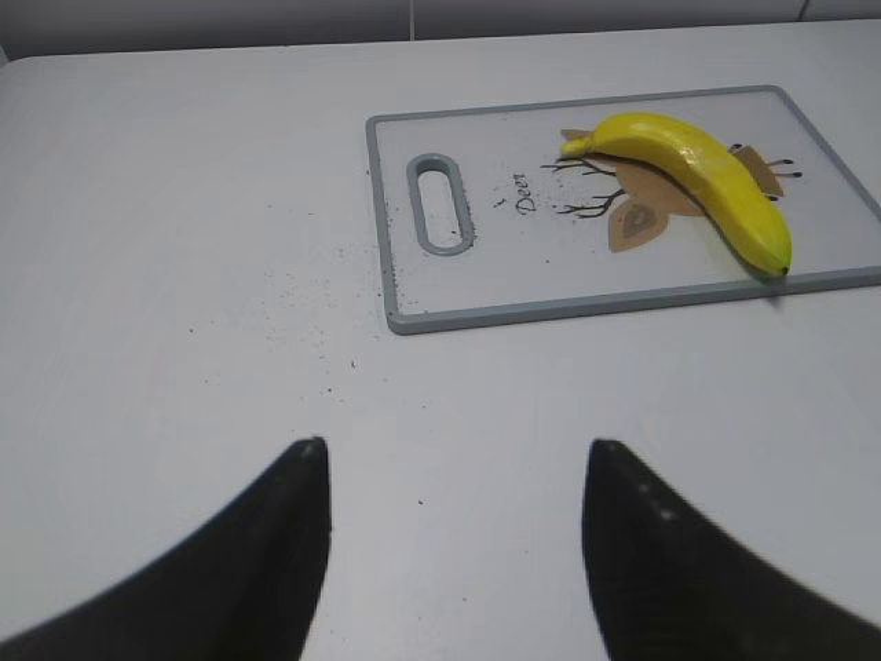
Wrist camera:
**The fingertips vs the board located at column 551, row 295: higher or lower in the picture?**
The fingertips are lower in the picture.

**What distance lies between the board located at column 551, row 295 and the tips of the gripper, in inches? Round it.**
Right now, the board located at column 551, row 295 is 13 in from the gripper tips.

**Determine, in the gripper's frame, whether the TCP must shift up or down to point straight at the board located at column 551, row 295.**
In gripper coordinates, the vertical direction toward the board located at column 551, row 295 is down.

